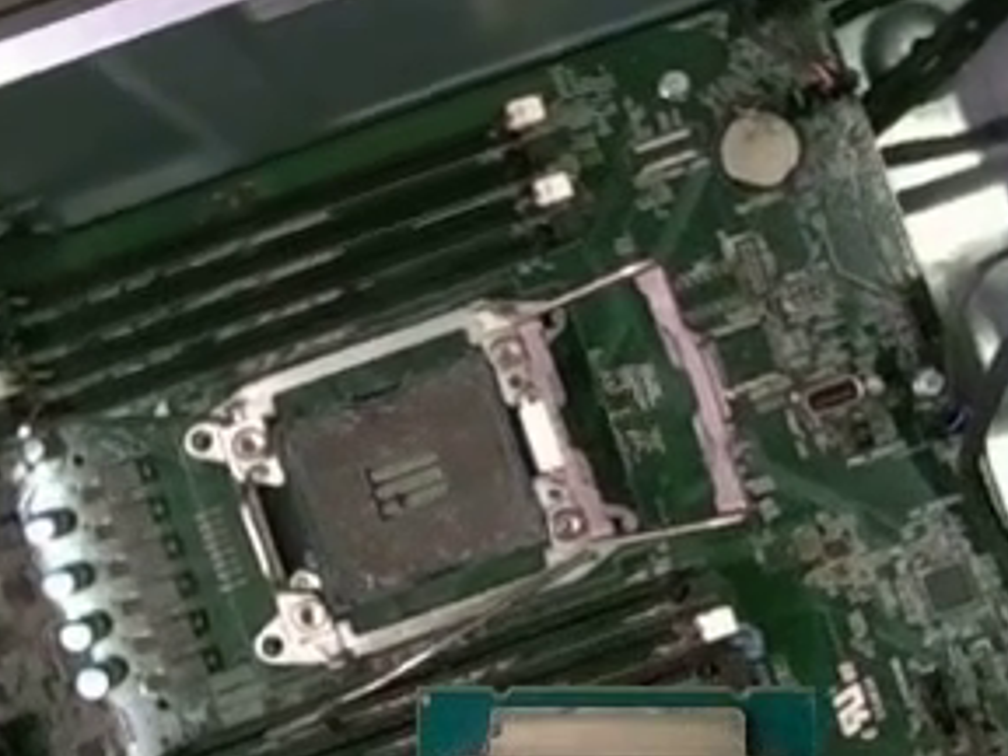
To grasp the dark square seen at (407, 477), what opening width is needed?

5.9 cm.

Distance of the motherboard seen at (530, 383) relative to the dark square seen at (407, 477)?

4.0 cm.

